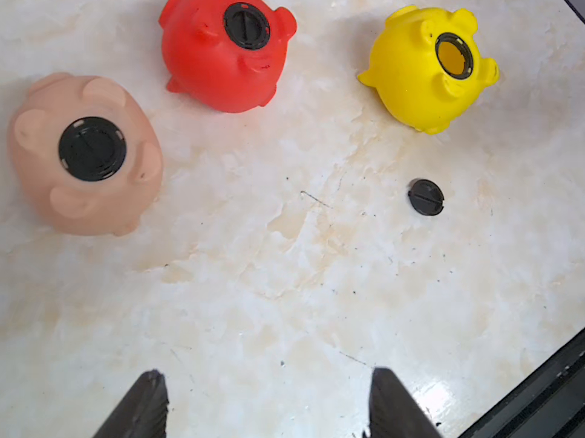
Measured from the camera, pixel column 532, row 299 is 44.4 cm away.
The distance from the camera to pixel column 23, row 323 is 31.2 cm.
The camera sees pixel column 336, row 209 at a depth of 41.2 cm.
